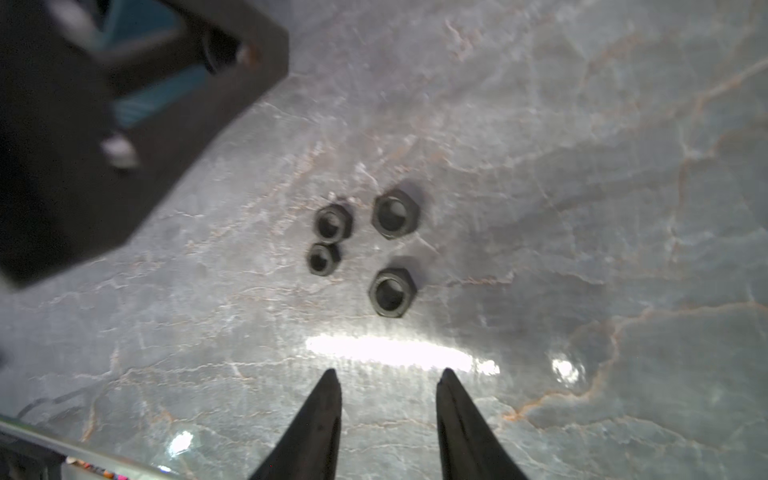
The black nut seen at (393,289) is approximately 2.5 cm in width.
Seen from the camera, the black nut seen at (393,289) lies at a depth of 15.3 cm.
